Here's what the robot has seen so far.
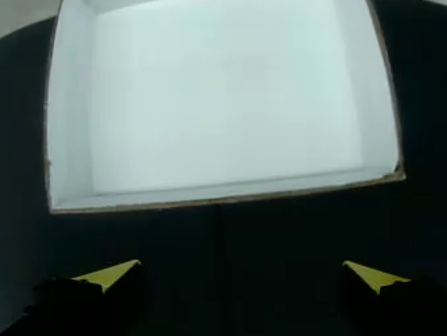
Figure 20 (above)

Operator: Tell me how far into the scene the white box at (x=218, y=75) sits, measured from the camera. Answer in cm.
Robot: 35.1
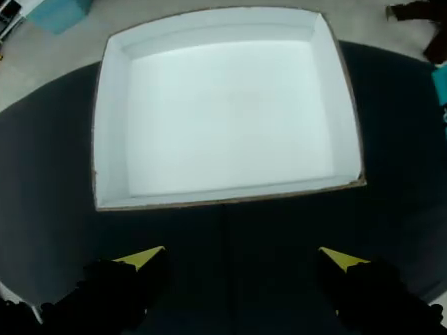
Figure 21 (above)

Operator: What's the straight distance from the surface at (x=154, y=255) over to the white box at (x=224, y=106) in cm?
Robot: 30.6
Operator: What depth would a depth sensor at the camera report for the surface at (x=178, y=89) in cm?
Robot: 36.4
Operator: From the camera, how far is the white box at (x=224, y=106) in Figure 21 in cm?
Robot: 35.6
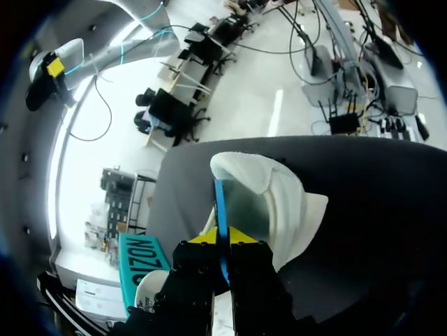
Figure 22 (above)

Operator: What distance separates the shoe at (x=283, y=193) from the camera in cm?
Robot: 9.8
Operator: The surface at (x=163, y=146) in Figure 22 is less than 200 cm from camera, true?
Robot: Nope.
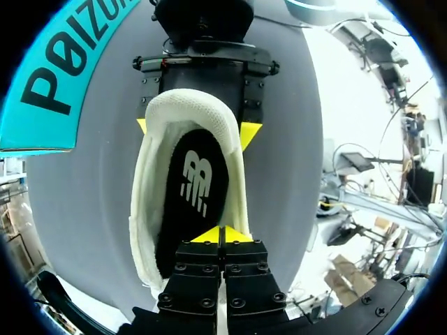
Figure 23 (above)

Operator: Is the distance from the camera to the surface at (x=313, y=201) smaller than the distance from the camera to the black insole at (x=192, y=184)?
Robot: Nope.
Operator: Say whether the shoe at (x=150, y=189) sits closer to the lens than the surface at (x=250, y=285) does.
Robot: Nope.
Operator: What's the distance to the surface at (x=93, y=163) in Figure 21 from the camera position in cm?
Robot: 26.1
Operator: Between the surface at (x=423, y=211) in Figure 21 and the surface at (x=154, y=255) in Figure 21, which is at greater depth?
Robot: surface at (x=423, y=211) in Figure 21
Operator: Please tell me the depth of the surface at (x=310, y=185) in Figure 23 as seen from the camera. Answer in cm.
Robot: 19.8
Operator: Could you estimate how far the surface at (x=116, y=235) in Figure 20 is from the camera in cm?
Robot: 35.7
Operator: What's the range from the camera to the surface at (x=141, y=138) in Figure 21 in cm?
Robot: 36.5
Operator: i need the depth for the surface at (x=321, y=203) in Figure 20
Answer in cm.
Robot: 34.3
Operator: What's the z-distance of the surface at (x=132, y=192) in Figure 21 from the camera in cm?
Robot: 36.2
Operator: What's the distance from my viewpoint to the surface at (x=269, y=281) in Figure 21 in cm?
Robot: 33.5
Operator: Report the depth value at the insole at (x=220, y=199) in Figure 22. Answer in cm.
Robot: 11.0
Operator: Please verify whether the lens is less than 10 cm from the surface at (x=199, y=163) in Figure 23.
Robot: Nope.
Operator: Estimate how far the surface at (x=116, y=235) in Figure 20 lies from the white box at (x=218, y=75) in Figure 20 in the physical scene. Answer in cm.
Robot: 25.6
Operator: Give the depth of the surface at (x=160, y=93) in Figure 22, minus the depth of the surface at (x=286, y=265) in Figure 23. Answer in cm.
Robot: 144.2
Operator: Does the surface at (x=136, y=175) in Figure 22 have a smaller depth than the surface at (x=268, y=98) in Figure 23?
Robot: Nope.
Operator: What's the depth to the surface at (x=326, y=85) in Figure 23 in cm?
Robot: 90.1
